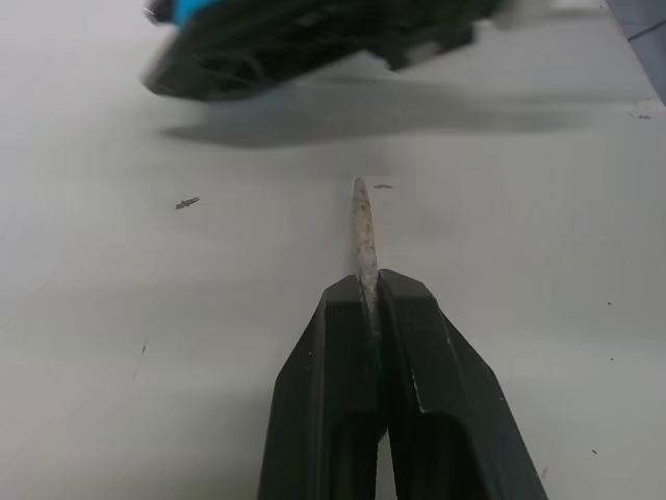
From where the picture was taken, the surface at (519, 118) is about 0.139 m away.
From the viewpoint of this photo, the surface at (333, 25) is 0.105 m away.
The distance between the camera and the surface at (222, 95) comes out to 0.132 m.
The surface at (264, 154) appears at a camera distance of 0.131 m.
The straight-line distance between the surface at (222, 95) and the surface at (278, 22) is 0.038 m.
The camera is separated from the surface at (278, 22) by 0.101 m.
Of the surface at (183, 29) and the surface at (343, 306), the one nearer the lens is the surface at (343, 306).
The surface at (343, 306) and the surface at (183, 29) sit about 0.087 m from each other.
